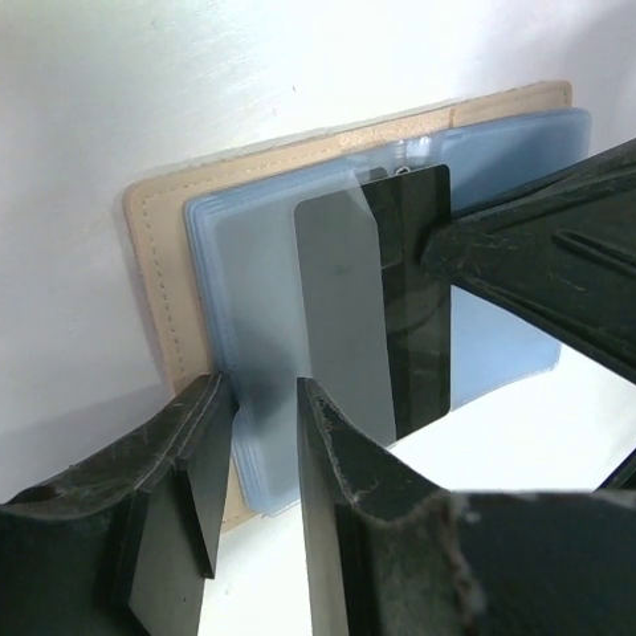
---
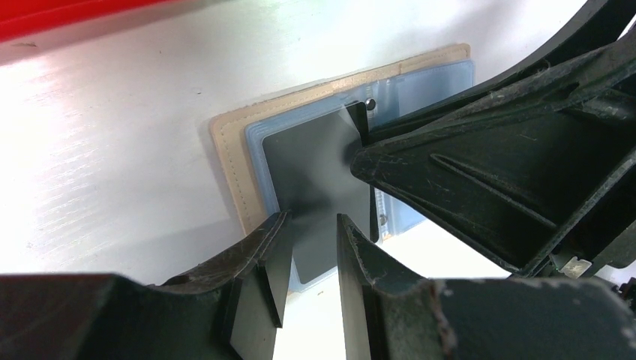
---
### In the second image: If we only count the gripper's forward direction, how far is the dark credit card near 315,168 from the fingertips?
2.2cm.

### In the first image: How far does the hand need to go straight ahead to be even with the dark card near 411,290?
About 3.6cm, forward only.

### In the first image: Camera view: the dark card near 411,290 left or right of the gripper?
Right!

